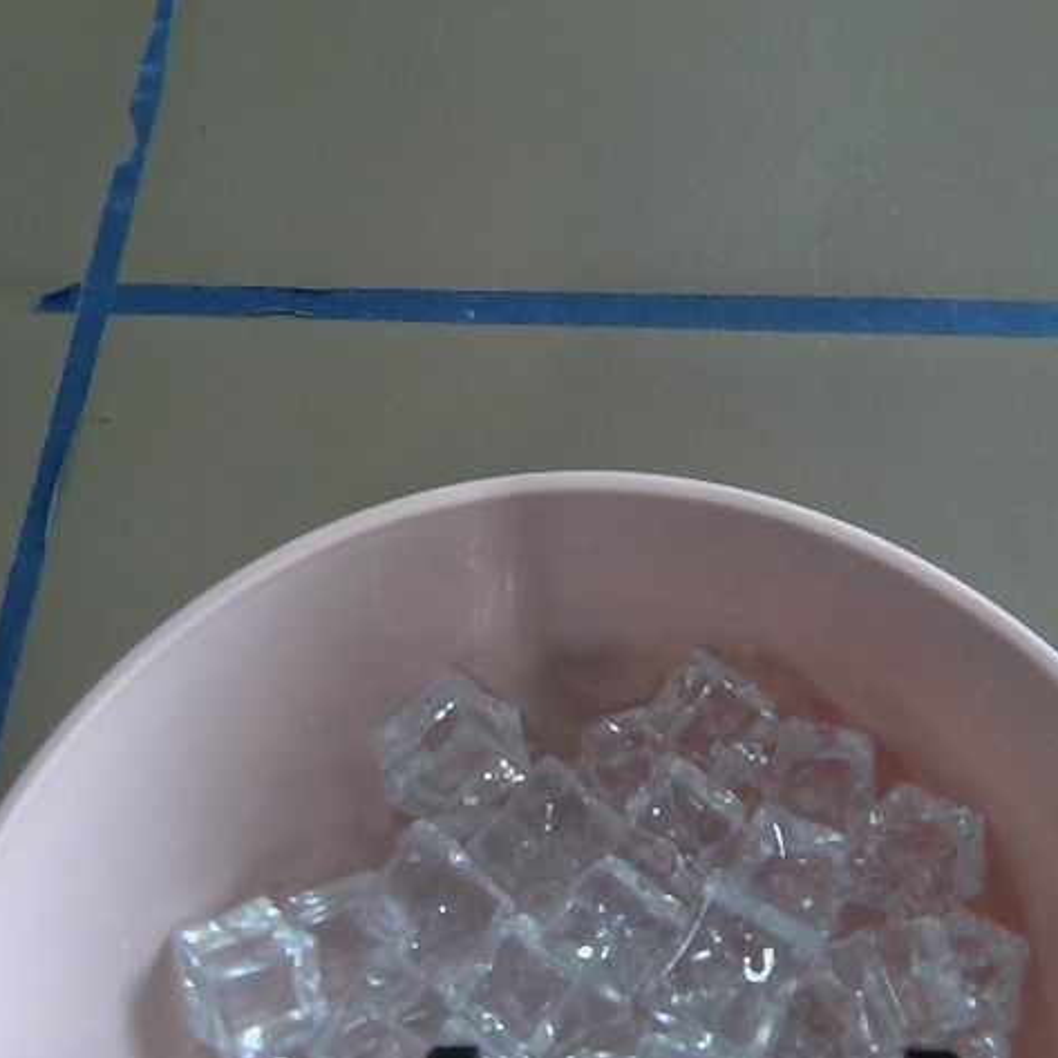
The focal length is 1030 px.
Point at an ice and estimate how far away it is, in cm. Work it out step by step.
Location: (249, 971)
Edge pixels: (188, 1004), (318, 971)
Apparent size = sqrt((318 - 188)^2 + (1004 - 971)^2) = 134 px
Real size: about 2.5 cm
Distance from the camera = focal length * real size / apparent size = 1030 * 2.5 / 134 = 19.2 cm
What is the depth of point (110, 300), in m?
0.300
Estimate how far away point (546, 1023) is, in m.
0.191
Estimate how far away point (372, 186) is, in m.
0.298
